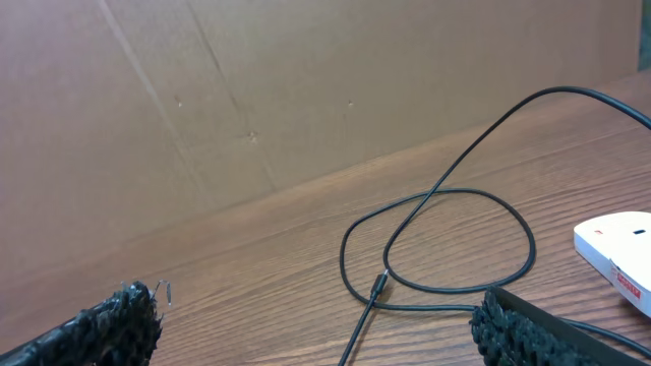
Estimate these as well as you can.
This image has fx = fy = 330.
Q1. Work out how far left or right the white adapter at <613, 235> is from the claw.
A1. Right: 238 mm.

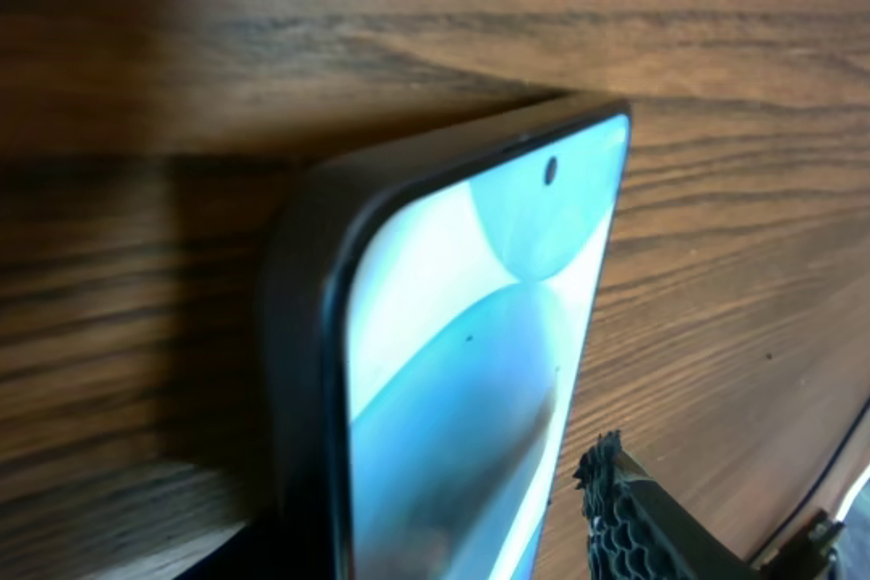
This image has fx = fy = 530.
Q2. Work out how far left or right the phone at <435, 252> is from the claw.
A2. Left: 1 mm.

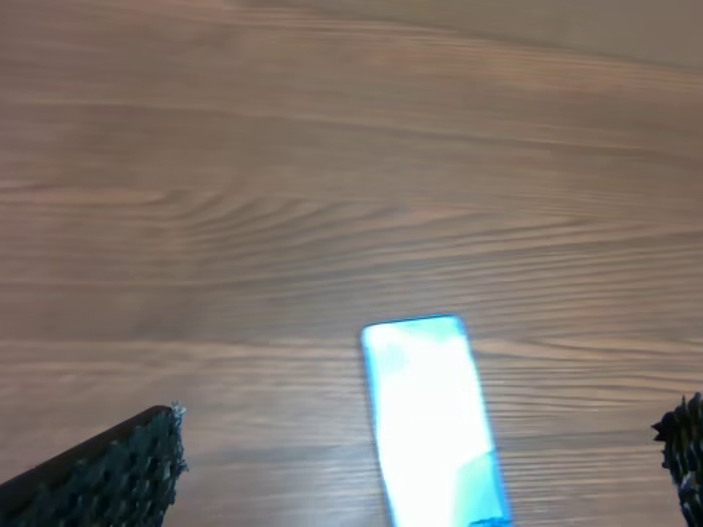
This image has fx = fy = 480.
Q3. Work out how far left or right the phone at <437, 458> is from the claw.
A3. Right: 18 mm.

